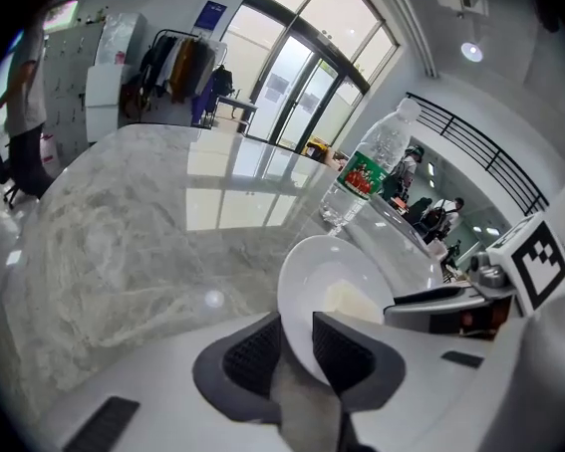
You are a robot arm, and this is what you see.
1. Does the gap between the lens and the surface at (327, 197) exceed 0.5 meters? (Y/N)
N
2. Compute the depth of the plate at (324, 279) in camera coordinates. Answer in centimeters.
Around 13.0 centimeters.
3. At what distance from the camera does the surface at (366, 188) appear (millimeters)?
Its depth is about 199 millimeters.
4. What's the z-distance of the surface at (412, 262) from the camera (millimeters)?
Around 307 millimeters.
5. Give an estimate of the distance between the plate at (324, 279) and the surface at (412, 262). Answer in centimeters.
Close to 35.3 centimeters.
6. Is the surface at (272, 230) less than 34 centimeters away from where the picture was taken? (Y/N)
Y
